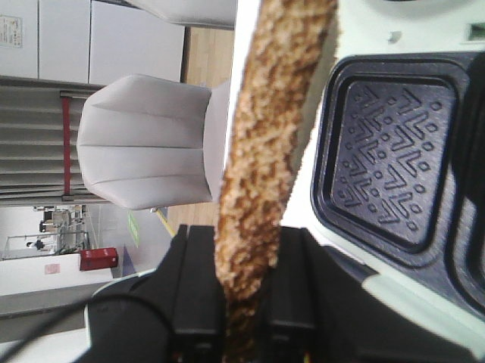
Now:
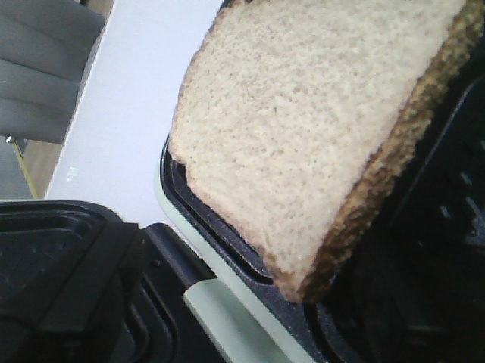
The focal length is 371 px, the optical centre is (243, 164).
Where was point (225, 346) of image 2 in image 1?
[401, 314]
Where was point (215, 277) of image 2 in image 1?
[378, 273]
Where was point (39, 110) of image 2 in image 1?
[178, 179]
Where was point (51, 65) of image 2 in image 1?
[178, 140]
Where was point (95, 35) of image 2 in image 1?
[205, 105]
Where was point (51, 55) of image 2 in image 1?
[176, 132]
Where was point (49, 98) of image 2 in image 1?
[183, 167]
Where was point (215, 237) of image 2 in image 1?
[370, 246]
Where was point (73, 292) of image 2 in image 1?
on the gripper
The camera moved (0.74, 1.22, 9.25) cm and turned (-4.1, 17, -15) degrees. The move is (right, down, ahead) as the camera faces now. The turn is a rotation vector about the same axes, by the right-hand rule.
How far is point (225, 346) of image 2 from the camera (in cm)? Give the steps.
Same point in image 1: (401, 314)
Lens distortion: small
With the camera's turn undone = (401, 314) rotated by (4.1, -17, 15) degrees = (245, 295)
Parallax in y = 295 - 346 = -51 px
Pixels from centre = 295 - 164 = 131 px
Depth = (focal length × move down - pixels from centre × move ahead) / parallax = (371 × 1.22 - 131 × 9.25) / (-51) = (452.62 - 1211.75) / (-51) = -759.13 / (-51) = 14.9 cm
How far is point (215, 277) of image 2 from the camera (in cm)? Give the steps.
Same point in image 1: (378, 273)
Lens distortion: small
With the camera's turn undone = (378, 273) rotated by (4.1, -17, 15) degrees = (235, 255)
Parallax in y = 255 - 277 = -22 px
Pixels from centre = 255 - 164 = 91 px
Depth = (focal length × move down - pixels from centre × move ahead) / parallax = (371 × 1.22 - 91 × 9.25) / (-22) = (452.62 - 841.75) / (-22) = -389.13 / (-22) = 17.7 cm
